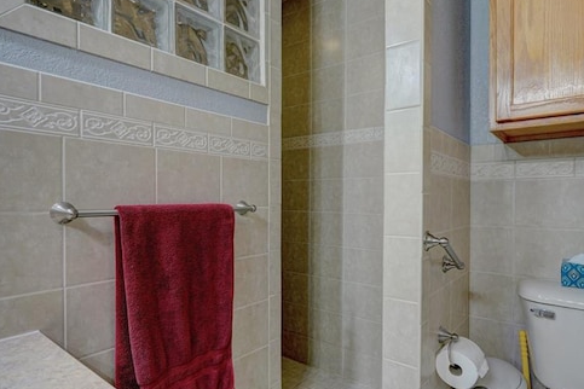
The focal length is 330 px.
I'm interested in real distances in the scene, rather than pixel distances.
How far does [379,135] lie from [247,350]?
1.24m

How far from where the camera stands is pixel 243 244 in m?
1.25

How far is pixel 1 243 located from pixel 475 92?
5.69 feet

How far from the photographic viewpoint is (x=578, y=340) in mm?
1016

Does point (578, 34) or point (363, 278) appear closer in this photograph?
point (578, 34)

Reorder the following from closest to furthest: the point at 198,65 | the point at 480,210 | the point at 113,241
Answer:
the point at 113,241 < the point at 198,65 < the point at 480,210

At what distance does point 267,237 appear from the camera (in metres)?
1.34

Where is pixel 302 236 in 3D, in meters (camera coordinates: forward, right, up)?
(2.09, 0.08, -0.27)

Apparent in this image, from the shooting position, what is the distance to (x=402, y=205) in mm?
1015

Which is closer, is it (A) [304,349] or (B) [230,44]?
(B) [230,44]

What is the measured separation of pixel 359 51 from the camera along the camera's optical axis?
6.09 ft

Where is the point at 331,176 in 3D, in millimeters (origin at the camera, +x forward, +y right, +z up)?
(1950, 247, 100)

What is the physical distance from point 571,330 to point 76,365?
1.44 meters

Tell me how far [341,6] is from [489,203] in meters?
1.39

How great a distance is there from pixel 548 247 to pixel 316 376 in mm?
1411

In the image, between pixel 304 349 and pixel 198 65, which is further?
pixel 304 349

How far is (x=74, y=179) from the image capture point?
0.87 m

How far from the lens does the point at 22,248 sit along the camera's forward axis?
31.3 inches

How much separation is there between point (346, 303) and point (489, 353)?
0.76 meters

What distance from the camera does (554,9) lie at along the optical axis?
1023 millimetres

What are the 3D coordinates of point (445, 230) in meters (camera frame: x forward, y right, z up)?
(1.18, 0.58, -0.14)

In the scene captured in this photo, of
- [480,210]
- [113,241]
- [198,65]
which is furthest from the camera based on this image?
[480,210]

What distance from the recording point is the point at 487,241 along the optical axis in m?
1.40
